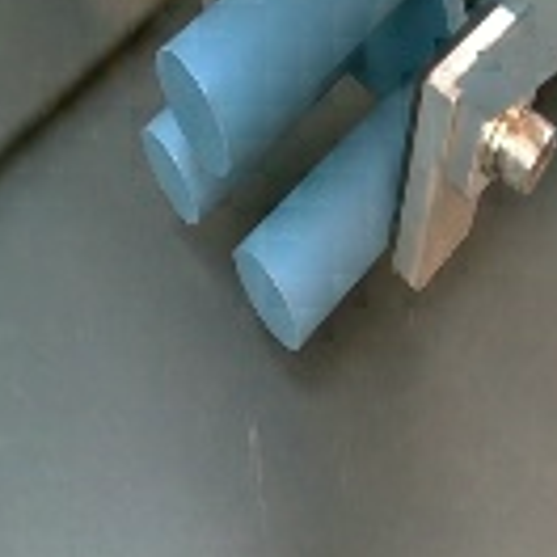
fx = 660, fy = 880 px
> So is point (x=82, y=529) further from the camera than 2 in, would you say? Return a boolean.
True
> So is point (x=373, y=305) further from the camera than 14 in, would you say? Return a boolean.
False
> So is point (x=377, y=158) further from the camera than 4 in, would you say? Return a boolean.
True
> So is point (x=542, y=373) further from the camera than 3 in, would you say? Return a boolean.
True
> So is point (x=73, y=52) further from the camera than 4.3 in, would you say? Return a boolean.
True
